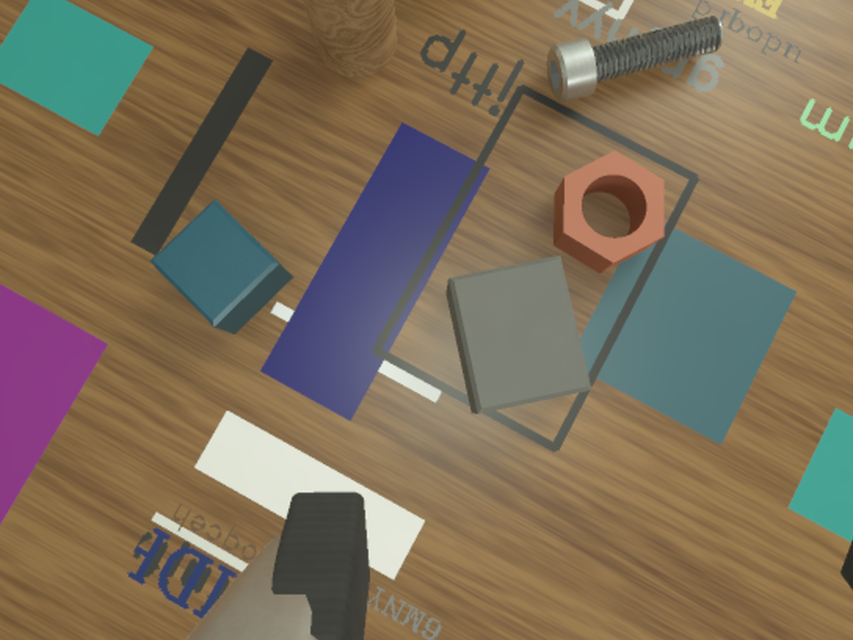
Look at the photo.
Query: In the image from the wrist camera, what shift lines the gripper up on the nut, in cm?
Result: Shift 4.2 centimetres to the right and 1.2 centimetres up.
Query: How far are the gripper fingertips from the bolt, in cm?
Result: Close to 17.9 centimetres.
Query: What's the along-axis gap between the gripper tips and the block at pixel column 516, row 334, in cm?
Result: The block at pixel column 516, row 334: 10.2 centimetres.
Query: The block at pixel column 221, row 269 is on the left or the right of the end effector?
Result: Left.
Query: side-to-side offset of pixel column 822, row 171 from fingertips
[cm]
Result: That's 11.2 centimetres to the right.
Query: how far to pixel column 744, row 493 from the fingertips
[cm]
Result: 14.9 centimetres from the fingertips.
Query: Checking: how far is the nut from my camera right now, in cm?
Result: I'd say 21.5 centimetres.
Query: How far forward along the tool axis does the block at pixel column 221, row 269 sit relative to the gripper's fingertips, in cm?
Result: That'd be 11.8 centimetres.
